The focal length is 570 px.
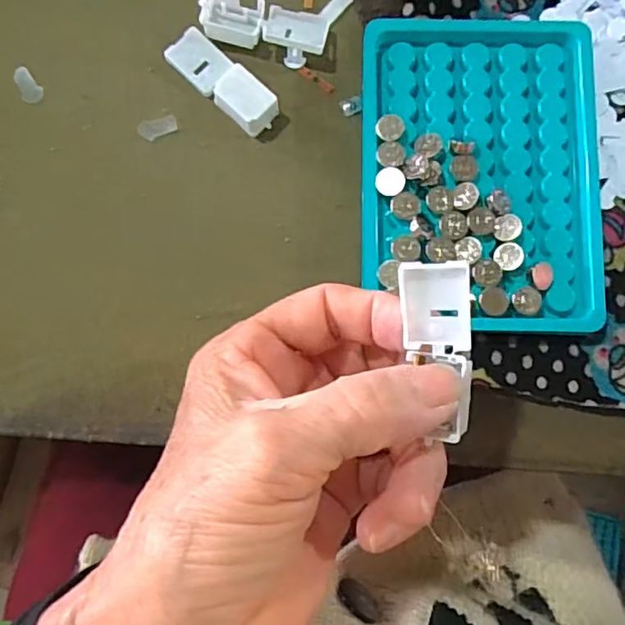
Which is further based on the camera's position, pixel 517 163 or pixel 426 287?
pixel 517 163

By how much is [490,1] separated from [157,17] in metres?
0.151

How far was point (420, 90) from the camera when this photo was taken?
24.1 cm

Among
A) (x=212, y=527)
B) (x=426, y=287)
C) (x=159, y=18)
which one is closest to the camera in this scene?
(x=212, y=527)

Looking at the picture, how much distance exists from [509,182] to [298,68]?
0.106 m

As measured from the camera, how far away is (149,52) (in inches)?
10.10

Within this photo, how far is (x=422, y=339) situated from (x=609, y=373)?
0.112 metres

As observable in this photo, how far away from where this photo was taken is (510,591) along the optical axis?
0.306 meters

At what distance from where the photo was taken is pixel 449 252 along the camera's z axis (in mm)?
227

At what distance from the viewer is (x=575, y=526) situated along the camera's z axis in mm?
349

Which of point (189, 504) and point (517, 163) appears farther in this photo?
point (517, 163)

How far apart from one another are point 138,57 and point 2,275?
11.4cm

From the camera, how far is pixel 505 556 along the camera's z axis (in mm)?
312

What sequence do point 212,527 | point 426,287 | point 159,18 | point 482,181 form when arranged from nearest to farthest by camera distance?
point 212,527 < point 426,287 < point 482,181 < point 159,18

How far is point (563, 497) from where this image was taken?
35.1 centimetres

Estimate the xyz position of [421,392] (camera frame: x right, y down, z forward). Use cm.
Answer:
(3.0, 2.2, 15.7)

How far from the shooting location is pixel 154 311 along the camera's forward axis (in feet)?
0.794

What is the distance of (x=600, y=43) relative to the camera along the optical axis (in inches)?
9.84

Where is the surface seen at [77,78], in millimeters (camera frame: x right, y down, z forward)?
(-106, -105, 256)

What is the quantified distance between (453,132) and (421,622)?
0.207 metres

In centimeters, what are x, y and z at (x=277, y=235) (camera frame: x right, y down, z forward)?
(-1.5, -3.3, 24.8)

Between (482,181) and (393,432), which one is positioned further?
(482,181)

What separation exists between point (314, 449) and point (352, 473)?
5.7 cm
